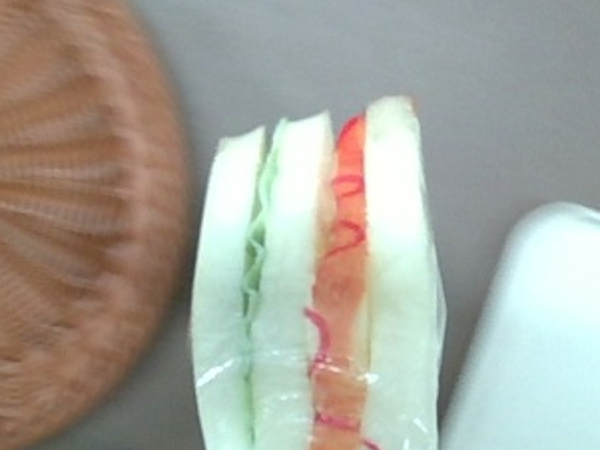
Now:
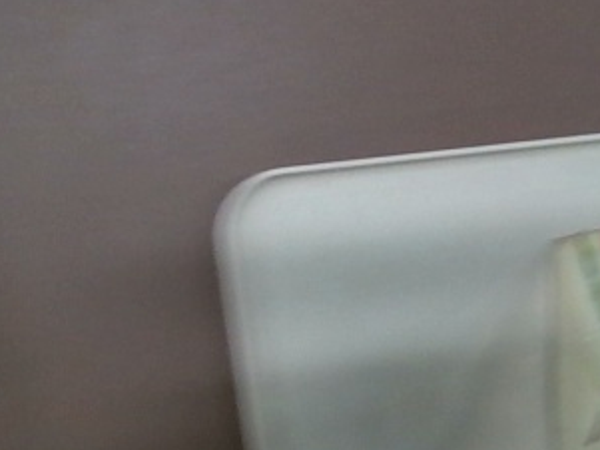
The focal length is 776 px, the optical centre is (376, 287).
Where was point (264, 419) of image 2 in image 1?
[471, 401]
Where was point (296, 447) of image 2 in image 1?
[484, 435]
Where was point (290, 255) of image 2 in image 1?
[559, 279]
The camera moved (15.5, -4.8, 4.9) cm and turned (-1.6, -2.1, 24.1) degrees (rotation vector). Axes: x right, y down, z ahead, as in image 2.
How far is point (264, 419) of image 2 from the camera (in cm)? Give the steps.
Match in image 1: (471, 401)
Lens distortion: small
Without the rotation = (471, 401) rotated by (1.6, 2.1, -24.1) degrees = (533, 325)
Parallax in x = 533 − 264 = 269 px
Pixels from centre = 533 − 376 = 157 px
Depth = (focal length × move right − pixels from centre × move ahead) / parallax = (776 × 15.5 − 157 × 4.9) / 269 = (12028 − 769.3) / 269 = 11258.7 / 269 = 41.9 cm
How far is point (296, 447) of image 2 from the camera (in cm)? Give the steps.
Match in image 1: (484, 435)
Lens distortion: small
Without the rotation = (484, 435) rotated by (1.6, 2.1, -24.1) degrees = (559, 351)
Parallax in x = 559 − 296 = 263 px
Pixels from centre = 559 − 376 = 183 px
Depth = (focal length × move right − pixels from centre × move ahead) / parallax = (776 × 15.5 − 183 × 4.9) / 263 = (12028 − 896.7) / 263 = 11131.3 / 263 = 42.3 cm
